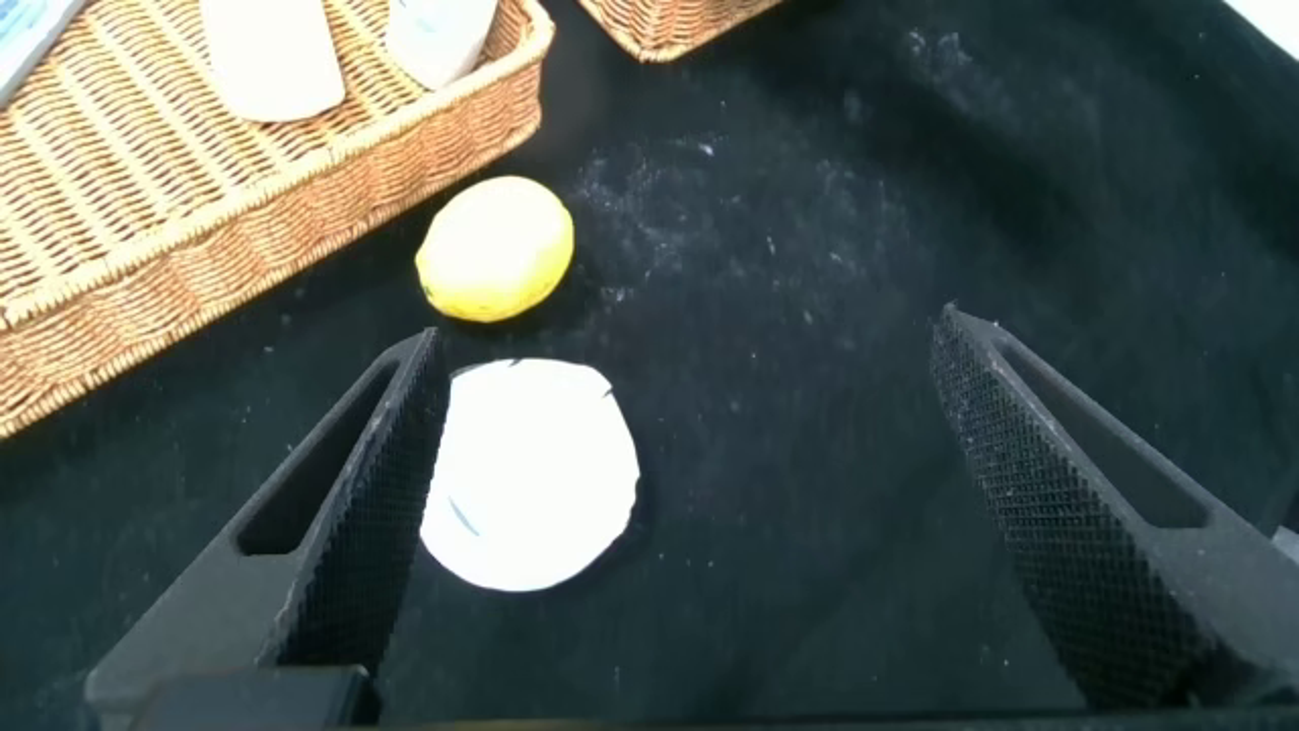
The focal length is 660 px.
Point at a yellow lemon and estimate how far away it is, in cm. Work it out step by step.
Pixel: (494, 256)
Endpoints: (426, 296), (563, 205)
Size in the image = √((563 - 426)² + (296 - 205)²) = 164 px
Physical size ≈ 8.0 cm
Distance = focal length × physical size / size in the image = 660 × 8.0 / 164 = 32.2 cm
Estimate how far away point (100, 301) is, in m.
0.259
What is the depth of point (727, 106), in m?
0.435
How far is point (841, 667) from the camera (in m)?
0.310
